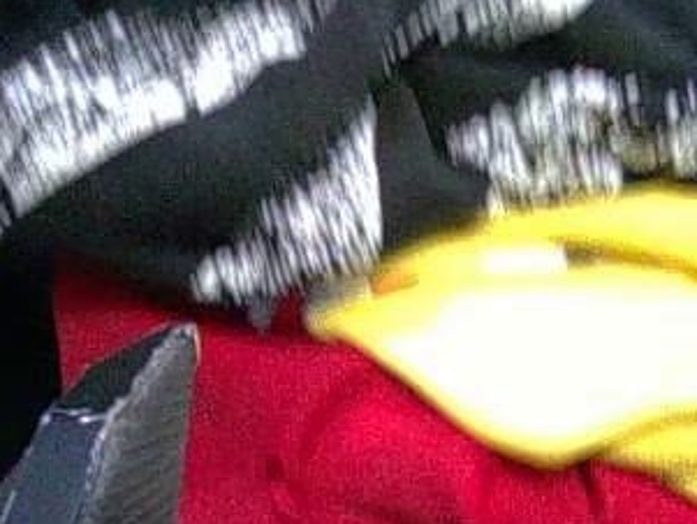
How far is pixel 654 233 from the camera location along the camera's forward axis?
230 millimetres

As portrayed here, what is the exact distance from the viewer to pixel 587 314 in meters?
0.22

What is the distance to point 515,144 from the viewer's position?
22.3cm

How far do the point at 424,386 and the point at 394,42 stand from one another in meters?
0.08

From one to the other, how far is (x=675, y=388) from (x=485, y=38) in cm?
8.9

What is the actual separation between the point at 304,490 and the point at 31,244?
0.09 meters

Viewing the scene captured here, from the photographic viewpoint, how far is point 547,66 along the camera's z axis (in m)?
0.22

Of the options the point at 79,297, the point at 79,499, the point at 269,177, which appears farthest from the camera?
the point at 79,297

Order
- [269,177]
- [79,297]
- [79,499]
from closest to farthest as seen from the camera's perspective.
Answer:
[79,499], [269,177], [79,297]

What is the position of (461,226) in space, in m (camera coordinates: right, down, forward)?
(0.027, -0.008, 0.225)

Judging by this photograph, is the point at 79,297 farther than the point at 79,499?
Yes

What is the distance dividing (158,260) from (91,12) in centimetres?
6.0

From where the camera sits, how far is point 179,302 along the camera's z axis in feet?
0.78

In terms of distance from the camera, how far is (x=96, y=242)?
215 mm

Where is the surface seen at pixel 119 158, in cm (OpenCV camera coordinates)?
(-4.8, -2.1, 20.1)

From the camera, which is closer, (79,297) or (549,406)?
(549,406)

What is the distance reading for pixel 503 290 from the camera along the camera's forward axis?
0.23 metres

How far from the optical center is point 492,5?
8.29 inches

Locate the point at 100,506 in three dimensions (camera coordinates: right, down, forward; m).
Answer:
(-0.020, 0.020, 0.077)

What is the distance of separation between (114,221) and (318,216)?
0.04 meters

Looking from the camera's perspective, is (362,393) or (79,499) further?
(362,393)

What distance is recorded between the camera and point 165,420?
98 millimetres

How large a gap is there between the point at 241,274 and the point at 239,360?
0.03 meters
